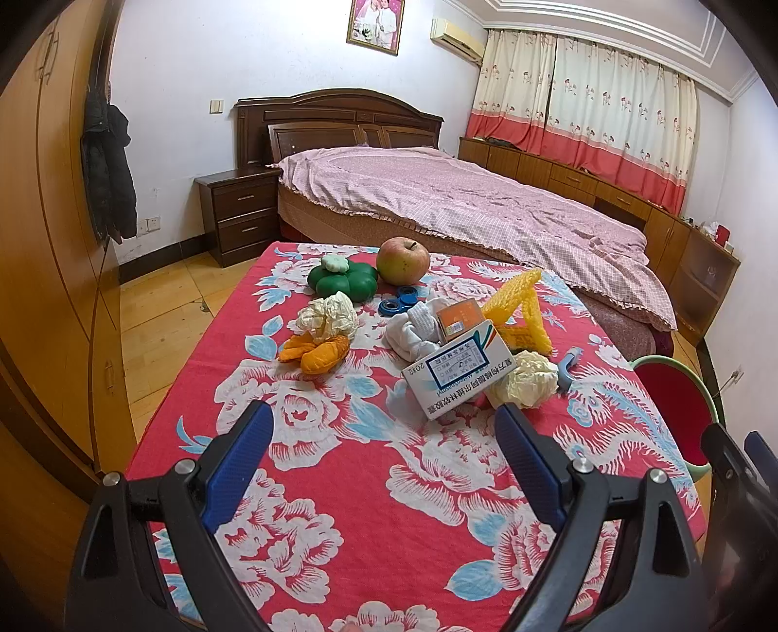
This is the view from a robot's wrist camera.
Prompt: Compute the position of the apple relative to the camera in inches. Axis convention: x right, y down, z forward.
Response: 0.9, -3.2, 15.2

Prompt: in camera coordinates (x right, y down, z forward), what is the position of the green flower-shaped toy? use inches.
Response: -1.8, -2.2, 15.0

